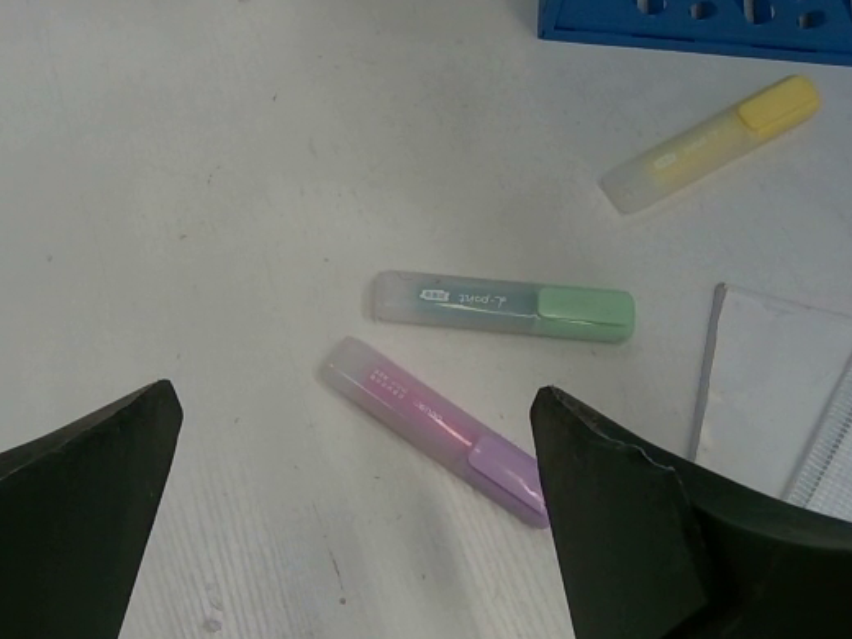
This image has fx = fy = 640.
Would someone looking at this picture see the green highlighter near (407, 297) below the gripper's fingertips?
no
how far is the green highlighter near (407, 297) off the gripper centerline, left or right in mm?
right: 18 millimetres
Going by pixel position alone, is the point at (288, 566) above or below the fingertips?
below
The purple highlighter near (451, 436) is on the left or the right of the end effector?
right
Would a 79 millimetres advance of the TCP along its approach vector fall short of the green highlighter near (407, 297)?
yes
